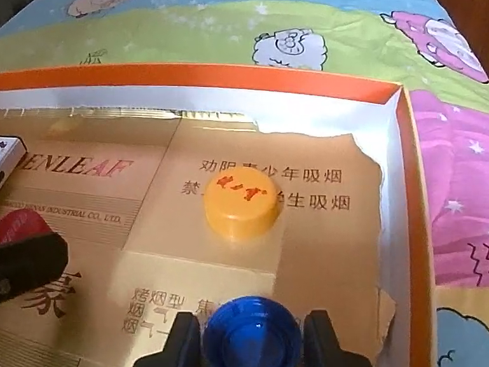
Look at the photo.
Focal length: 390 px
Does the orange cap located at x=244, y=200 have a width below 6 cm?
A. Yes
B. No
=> A
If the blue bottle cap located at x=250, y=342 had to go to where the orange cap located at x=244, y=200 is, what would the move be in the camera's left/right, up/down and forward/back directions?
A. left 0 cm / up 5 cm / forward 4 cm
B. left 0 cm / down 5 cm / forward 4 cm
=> A
